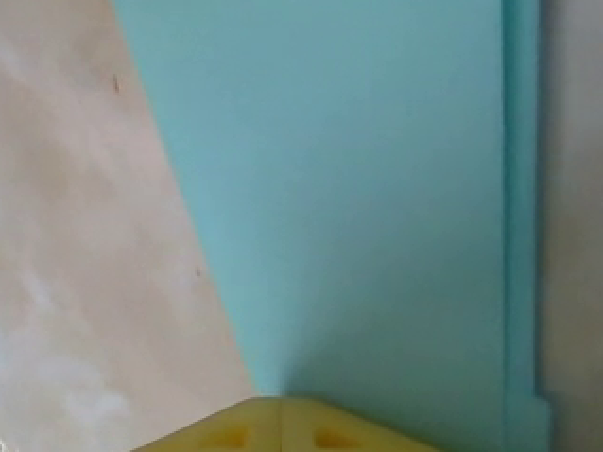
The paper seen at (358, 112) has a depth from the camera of 7.7cm.
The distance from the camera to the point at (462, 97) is 7.1cm.
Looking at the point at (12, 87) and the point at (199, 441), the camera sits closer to the point at (199, 441).
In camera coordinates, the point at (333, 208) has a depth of 8.2cm.
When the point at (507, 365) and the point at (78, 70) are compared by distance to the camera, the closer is the point at (507, 365).
